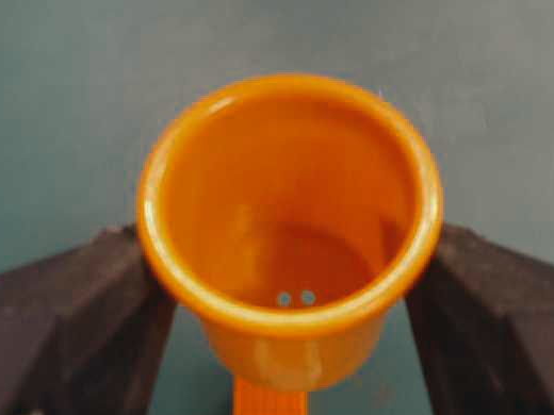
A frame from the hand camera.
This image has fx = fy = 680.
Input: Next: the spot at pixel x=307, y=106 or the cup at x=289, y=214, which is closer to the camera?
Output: the spot at pixel x=307, y=106
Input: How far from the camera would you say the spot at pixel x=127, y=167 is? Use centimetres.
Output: 28.4 cm
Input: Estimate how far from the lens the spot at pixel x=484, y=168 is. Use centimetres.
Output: 27.3 cm
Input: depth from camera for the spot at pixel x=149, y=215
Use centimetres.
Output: 11.9 cm
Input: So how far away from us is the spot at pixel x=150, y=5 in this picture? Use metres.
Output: 0.323 m
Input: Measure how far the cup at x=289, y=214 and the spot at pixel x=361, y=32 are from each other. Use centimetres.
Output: 17.5 cm
